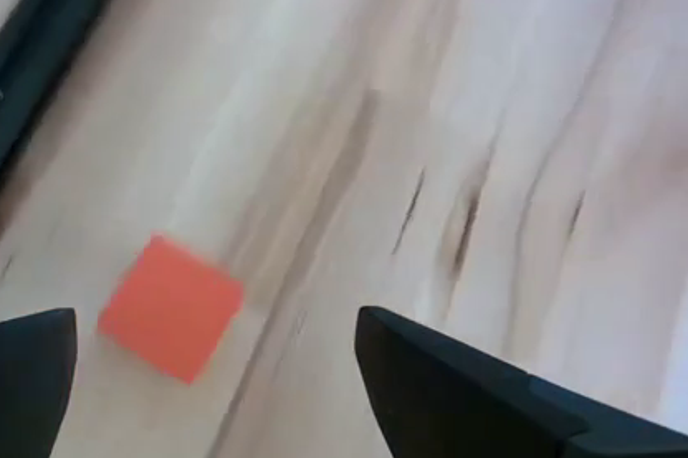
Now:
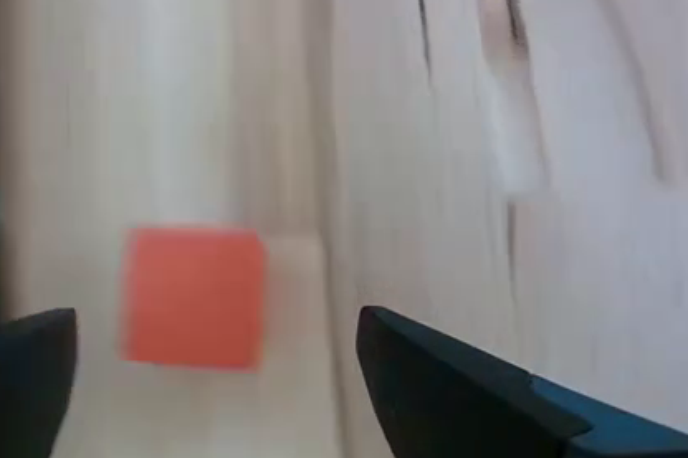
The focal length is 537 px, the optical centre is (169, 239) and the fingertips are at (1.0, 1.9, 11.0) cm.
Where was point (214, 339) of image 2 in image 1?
[177, 347]
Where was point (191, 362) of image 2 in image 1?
[151, 355]
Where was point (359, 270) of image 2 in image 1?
[282, 354]
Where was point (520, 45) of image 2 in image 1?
[457, 265]
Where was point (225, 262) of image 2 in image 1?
[217, 296]
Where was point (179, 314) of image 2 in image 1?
[161, 316]
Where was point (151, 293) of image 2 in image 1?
[143, 287]
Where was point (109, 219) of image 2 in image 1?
[123, 214]
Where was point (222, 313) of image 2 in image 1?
[194, 331]
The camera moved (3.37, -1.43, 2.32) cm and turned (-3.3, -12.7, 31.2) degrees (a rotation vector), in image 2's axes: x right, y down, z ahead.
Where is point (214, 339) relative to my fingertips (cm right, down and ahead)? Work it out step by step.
Same point in image 1: (177, 347)
Lens distortion: small
Without the rotation = (177, 347) rotated by (3.3, 12.7, -31.2) degrees = (341, 267)
Parallax in x = 341 − 214 = 127 px
Pixels from centre = 341 − 169 = 172 px
Depth = (focal length × move right − pixels from centre × move ahead) ÷ parallax = (537 × 3.37 − 172 × 2.32) ÷ 127 = (1809.69 − 399.04) ÷ 127 = 1410.65 ÷ 127 = 11.1 cm
Right of the camera = (x − centre x) × depth ÷ focal length = (214 − 169) × 11.1 ÷ 537 = 0.9 cm
Down from the camera = (y − centre y) × depth ÷ focal length = (339 − 239) × 11.1 ÷ 537 = 2.1 cm
From the fingertips = (right, down, depth) − fingertips = (0.9, 2.1, 11.1) − (1.0, 1.9, 11.0) = (-0.1, 0.2, 0.1) cm
Between the fingers? yes
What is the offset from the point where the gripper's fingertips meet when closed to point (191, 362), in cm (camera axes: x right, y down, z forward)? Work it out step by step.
Same point in image 1: (151, 355)
Lens distortion: small
Without the rotation = (151, 355) rotated by (3.3, 12.7, -31.2) degrees = (321, 288)
Parallax in x = 321 − 191 = 130 px
Pixels from centre = 321 − 169 = 152 px
Depth = (focal length × move right − pixels from centre × move ahead) ÷ parallax = (537 × 3.37 − 152 × 2.32) ÷ 130 = (1809.69 − 352.64) ÷ 130 = 1457.05 ÷ 130 = 11.2 cm
Right of the camera = (x − centre x) × depth ÷ focal length = (191 − 169) × 11.2 ÷ 537 = 0.5 cm
Down from the camera = (y − centre y) × depth ÷ focal length = (362 − 239) × 11.2 ÷ 537 = 2.6 cm
From the fingertips = (right, down, depth) − fingertips = (0.5, 2.6, 11.2) − (1.0, 1.9, 11.0) = (-0.5, 0.7, 0.2) cm
Between the fingers? yes
